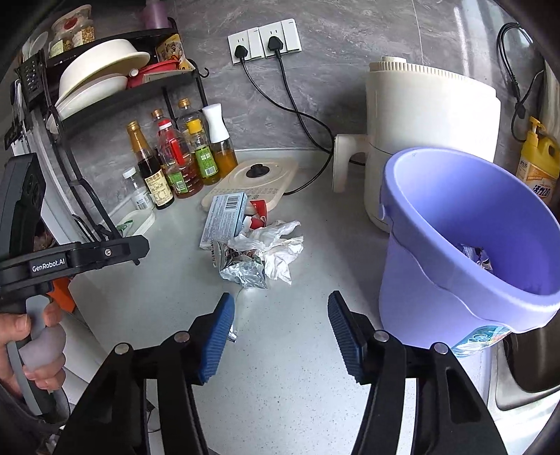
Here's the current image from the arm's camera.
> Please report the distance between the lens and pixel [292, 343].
About 22.1 cm.
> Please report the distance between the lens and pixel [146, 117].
About 48.0 cm.
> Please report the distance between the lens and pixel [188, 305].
About 28.1 cm.
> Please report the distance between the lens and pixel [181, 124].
About 47.6 cm.
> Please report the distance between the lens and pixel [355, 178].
About 45.6 cm.
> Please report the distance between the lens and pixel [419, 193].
About 18.7 cm.
